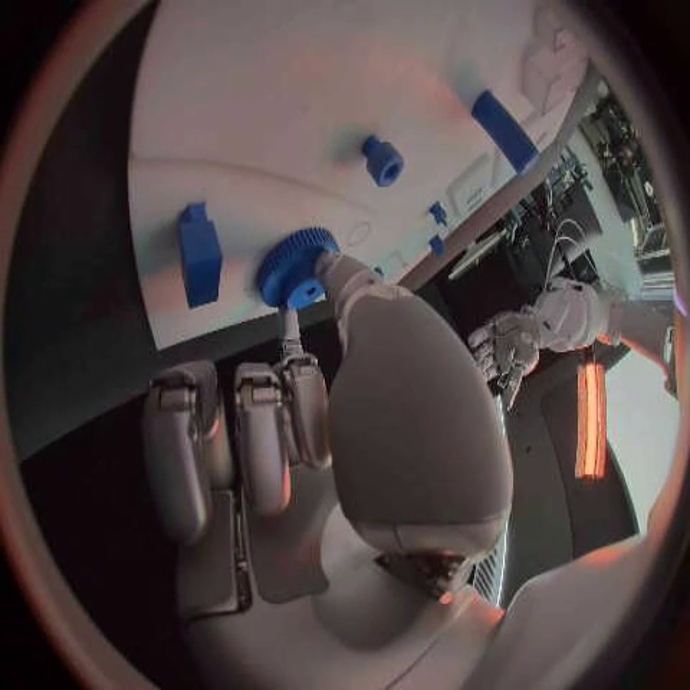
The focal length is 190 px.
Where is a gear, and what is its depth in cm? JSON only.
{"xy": [295, 268], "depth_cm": 12.0}
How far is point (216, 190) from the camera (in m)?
0.054
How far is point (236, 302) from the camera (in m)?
0.124
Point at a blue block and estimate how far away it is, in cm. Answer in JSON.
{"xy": [200, 255], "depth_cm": 5.0}
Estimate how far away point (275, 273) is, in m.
0.114
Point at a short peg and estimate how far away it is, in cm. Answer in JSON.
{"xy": [380, 160], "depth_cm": 5.9}
